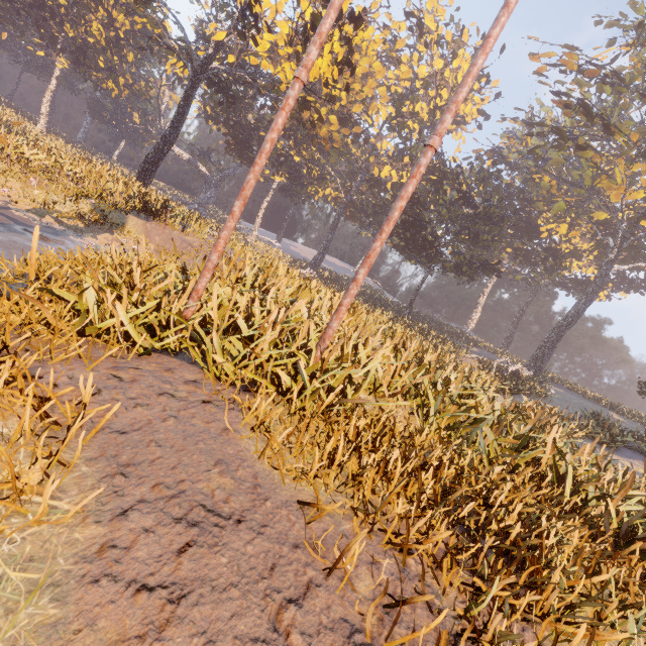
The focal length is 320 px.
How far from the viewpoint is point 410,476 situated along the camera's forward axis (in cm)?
355

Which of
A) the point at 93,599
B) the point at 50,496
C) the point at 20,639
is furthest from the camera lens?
the point at 50,496

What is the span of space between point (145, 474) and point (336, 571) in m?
1.61

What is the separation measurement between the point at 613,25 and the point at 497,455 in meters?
43.5

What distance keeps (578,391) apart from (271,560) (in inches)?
1620

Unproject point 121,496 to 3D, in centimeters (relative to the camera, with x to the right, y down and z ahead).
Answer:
(-144, 124, 231)

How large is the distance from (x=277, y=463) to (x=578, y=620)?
2906 mm

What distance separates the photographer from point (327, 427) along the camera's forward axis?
3.99 meters

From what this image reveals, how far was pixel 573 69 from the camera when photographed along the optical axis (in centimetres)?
2278

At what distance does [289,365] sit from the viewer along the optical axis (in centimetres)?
501

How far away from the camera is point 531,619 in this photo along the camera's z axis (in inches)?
91.9

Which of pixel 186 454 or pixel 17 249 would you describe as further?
pixel 17 249

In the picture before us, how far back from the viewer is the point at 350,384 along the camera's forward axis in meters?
4.54

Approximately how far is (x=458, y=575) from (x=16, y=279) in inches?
310

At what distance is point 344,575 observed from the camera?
2305mm

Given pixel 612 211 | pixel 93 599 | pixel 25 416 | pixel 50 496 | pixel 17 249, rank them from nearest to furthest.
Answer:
pixel 93 599, pixel 50 496, pixel 25 416, pixel 17 249, pixel 612 211

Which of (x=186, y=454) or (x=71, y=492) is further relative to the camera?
(x=186, y=454)

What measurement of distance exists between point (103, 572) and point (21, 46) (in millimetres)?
83817

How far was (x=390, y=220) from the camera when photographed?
4.57 meters

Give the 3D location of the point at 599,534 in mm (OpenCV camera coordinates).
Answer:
(3589, 2749, 4199)

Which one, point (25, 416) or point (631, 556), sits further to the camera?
point (631, 556)

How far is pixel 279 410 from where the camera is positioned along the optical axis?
344 centimetres

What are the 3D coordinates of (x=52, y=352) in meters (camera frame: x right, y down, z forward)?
(-3.00, 0.33, 3.59)
